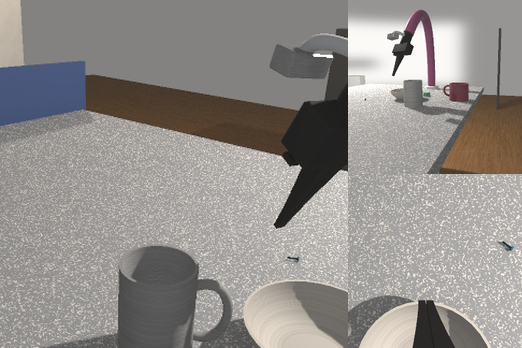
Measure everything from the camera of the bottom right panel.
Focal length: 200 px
* **the bolt at (508, 245) distance from viewpoint:** 29 cm.
* **true distance the bolt at (508, 245) to the surface at (506, 323):** 10 cm.
* **farther target (the surface at (351, 270), the surface at (487, 187)):** The surface at (487, 187).
* **camera range to the surface at (411, 255):** 28 cm.
* **depth at the surface at (400, 260):** 28 cm.
